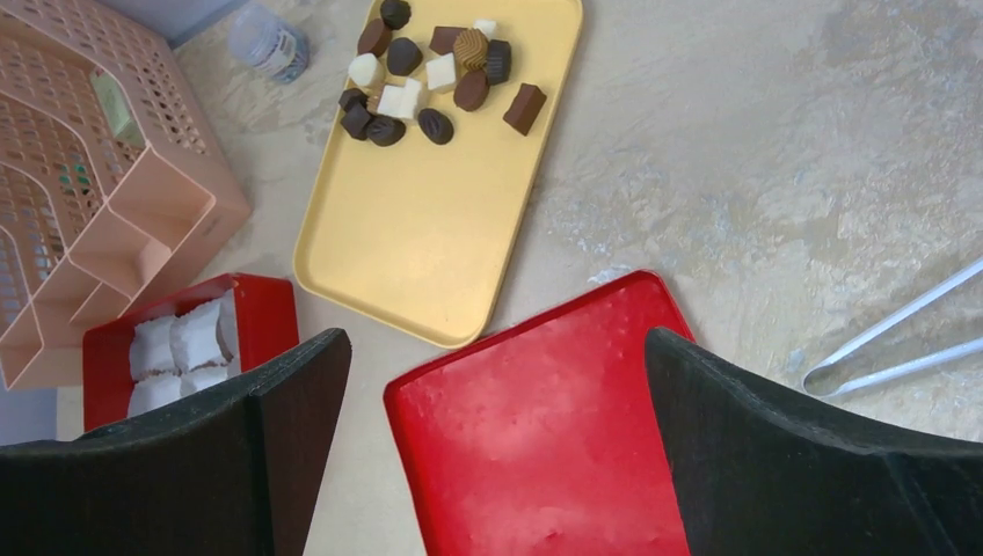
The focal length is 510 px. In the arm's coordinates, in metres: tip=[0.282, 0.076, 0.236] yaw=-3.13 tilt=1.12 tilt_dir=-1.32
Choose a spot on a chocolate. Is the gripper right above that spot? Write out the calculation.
Chocolate: at (530, 99)
Spot straight below the gripper: (641, 357)
Error right in the picture ≈ -0.070 m
Error up in the picture ≈ 0.197 m
Picture right, in the arm's axes = (cos(yaw), sin(yaw)) = (cos(-3.13), sin(-3.13)) = (-1.000, -0.012)
Picture up, in the arm's axes = (-sin(yaw), cos(yaw)) = (0.012, -1.000)
Move = error right × picture right + error up × picture up = -0.070 × (-1.000, -0.012) + 0.197 × (0.012, -1.000) = (0.072, -0.196) m
New position = tip + move = (0.282, 0.076) + (0.072, -0.196) = (0.354, -0.120) m
Length of the move = √(0.072² + (-0.196)²) = 0.209 m
Lined up (within 0.02 m)? 0.209 ≥ 0.02, so no
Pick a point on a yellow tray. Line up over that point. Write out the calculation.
Yellow tray: at (417, 203)
Spot straight below the gripper: (641, 357)
Error right in the picture ≈ -0.185 m
Error up in the picture ≈ 0.136 m
Picture right, in the arm's axes = (cos(yaw), sin(yaw)) = (cos(-3.13), sin(-3.13)) = (-1.000, -0.012)
Picture up, in the arm's axes = (-sin(yaw), cos(yaw)) = (0.012, -1.000)
Move = error right × picture right + error up × picture up = -0.185 × (-1.000, -0.012) + 0.136 × (0.012, -1.000) = (0.187, -0.134) m
New position = tip + move = (0.282, 0.076) + (0.187, -0.134) = (0.469, -0.058) m
Length of the move = √(0.187² + (-0.134)²) = 0.230 m
Lined up before the move (within 0.02 m)? 0.230 ≥ 0.02, so no
